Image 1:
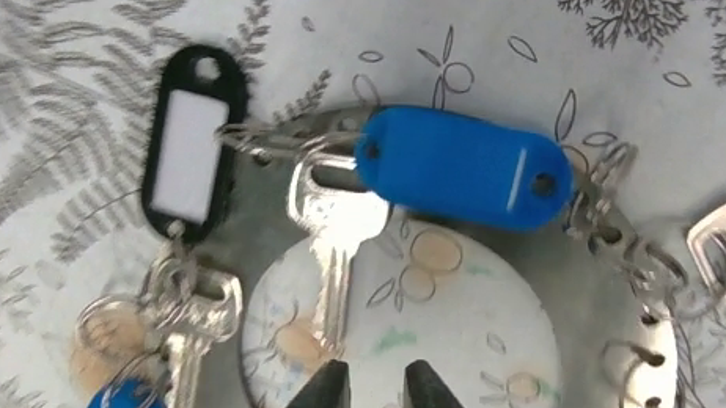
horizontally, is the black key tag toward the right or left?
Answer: left
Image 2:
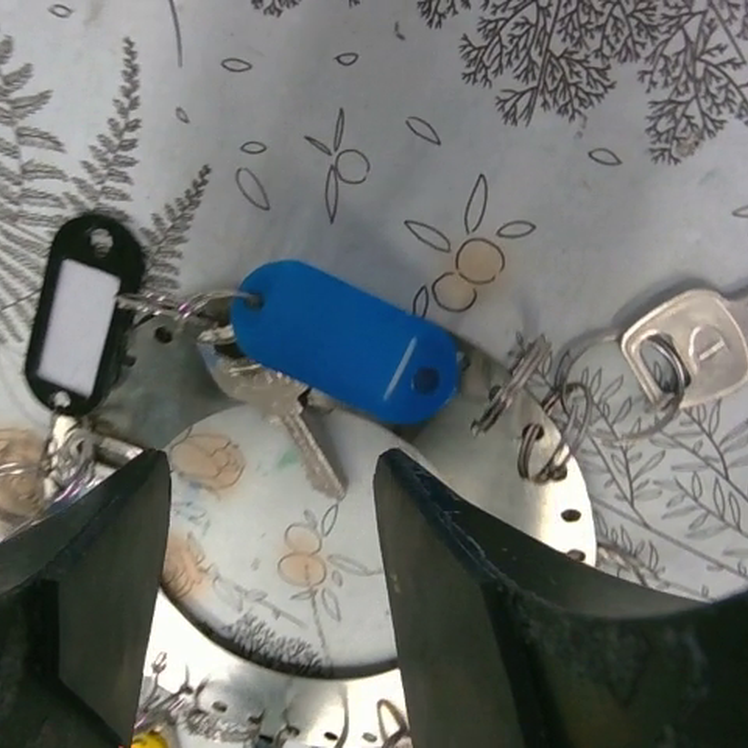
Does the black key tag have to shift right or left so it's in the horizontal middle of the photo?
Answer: right
